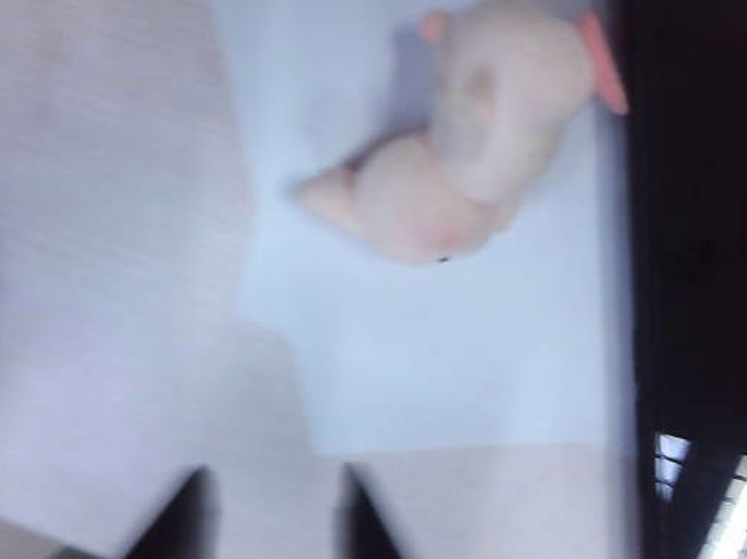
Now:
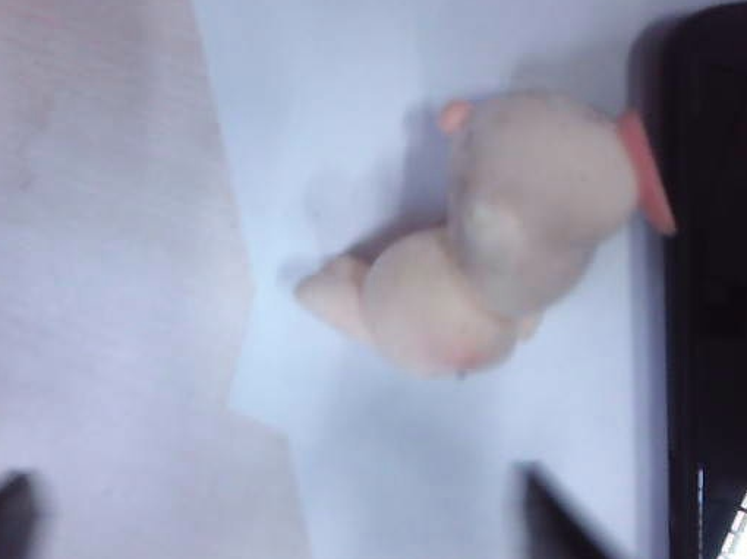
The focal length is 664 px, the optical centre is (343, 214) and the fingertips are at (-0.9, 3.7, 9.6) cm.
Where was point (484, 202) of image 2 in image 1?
[461, 94]
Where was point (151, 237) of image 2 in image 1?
[163, 161]
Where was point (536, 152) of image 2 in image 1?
[506, 46]
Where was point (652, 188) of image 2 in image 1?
[609, 74]
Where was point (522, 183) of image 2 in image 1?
[494, 73]
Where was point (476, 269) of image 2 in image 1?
[455, 159]
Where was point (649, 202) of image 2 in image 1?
[606, 86]
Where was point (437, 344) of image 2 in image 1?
[421, 229]
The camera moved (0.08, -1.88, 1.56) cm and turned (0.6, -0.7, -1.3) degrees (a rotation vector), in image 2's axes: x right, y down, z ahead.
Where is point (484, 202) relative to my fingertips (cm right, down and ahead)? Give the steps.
Match in image 1: (461, 94)
Lens distortion: small
Corrected for the turn = (461, 94) rotated by (-0.6, 0.7, 1.3) degrees = (472, 104)
Parallax in y = 104 - 202 = -98 px
Pixels from centre = 104 - 214 = -110 px
Depth = (focal length * move down - pixels from centre * move ahead) / parallax = (664 * (-1.88) - (-110) * 1.56) / (-98) = (-1248.32 - (-171.6)) / (-98) = -1076.72 / (-98) = 11.0 cm
Right of the camera = (x - centre x) * depth / focal length = (484 - 343) * 11.0 / 664 = 2.3 cm
Down from the camera = (y - centre y) * depth / focal length = (202 - 214) * 11.0 / 664 = -0.2 cm
From the fingertips = (right, down, depth) - fingertips = (2.3, -0.2, 11.0) - (-0.9, 3.7, 9.6) = (3.2, -3.9, 1.4) cm
Between the fingers? no
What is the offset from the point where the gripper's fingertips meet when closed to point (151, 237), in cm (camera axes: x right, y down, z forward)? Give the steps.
Match in image 1: (163, 161)
Lens distortion: small
Corrected for the turn = (163, 161) rotated by (-0.6, 0.7, 1.3) degrees = (173, 164)
Parallax in y = 164 - 237 = -73 px
Pixels from centre = 164 - 214 = -50 px
Depth = (focal length * move down - pixels from centre * move ahead) / parallax = (664 * (-1.88) - (-50) * 1.56) / (-73) = (-1248.32 - (-78)) / (-73) = -1170.32 / (-73) = 16.0 cm
Right of the camera = (x - centre x) * depth / focal length = (151 - 343) * 16.0 / 664 = -4.6 cm
Down from the camera = (y - centre y) * depth / focal length = (237 - 214) * 16.0 / 664 = 0.6 cm
From the fingertips = (right, down, depth) - fingertips = (-4.6, 0.6, 16.0) - (-0.9, 3.7, 9.6) = (-3.7, -3.1, 6.4) cm
Between the fingers? no
